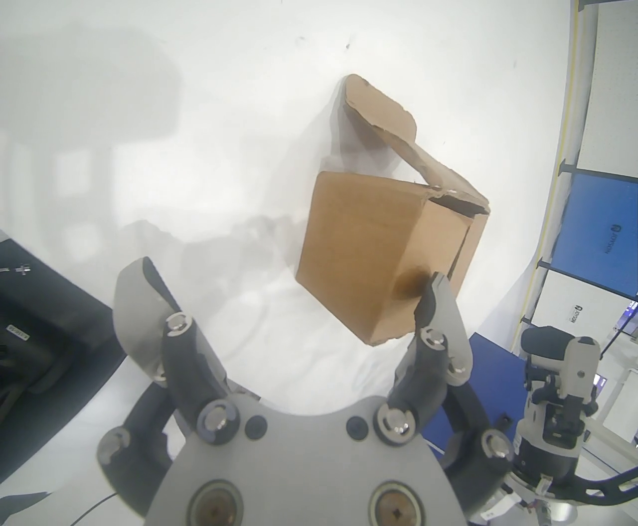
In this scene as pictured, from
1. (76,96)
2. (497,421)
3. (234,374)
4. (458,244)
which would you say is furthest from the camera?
(497,421)

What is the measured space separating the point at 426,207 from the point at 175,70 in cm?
12.9

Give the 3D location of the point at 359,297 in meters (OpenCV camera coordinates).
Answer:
(0.029, 0.020, 0.140)

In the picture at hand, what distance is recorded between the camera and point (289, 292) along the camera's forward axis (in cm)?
19.0

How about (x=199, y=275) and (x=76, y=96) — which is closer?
(x=76, y=96)

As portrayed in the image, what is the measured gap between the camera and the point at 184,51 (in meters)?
0.100

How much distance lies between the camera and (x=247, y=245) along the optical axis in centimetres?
15.5

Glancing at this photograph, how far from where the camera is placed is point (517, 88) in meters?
0.253

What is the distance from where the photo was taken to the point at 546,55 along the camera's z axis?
0.861 feet

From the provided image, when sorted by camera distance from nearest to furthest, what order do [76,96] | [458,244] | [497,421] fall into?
[76,96] → [458,244] → [497,421]

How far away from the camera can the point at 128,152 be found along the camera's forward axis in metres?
0.105

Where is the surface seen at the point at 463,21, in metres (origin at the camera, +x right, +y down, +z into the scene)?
(0.124, -0.195, 0.174)

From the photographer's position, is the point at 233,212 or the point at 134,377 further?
the point at 134,377

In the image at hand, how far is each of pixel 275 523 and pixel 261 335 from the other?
0.474 ft

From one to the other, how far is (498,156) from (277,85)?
0.977 feet

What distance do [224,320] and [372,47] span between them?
8.09 inches

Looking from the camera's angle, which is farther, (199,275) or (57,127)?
(199,275)

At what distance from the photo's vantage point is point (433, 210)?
0.111 meters

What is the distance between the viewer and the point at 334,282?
155mm

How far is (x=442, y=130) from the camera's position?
0.691 ft

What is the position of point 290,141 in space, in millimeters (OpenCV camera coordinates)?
(-12, -73, 143)

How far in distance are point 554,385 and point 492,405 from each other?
35.9 cm

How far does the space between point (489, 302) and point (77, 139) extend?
64.1 centimetres
